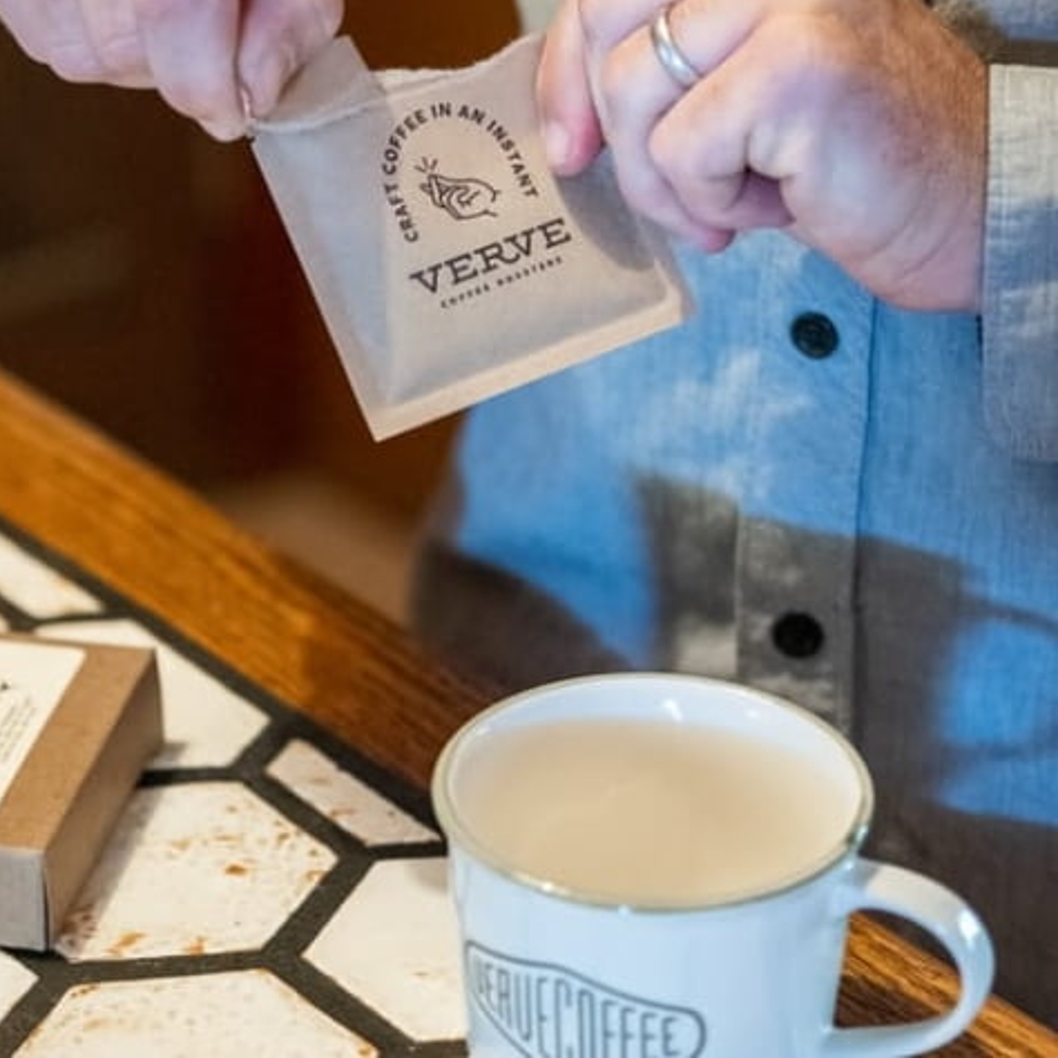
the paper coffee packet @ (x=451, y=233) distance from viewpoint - 82.6 cm
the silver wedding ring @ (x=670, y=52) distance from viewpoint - 79.1 cm
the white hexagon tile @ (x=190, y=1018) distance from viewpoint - 77.7 cm
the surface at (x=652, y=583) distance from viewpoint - 103.0 cm
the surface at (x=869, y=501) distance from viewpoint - 95.0 cm
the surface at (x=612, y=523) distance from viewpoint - 103.3 cm
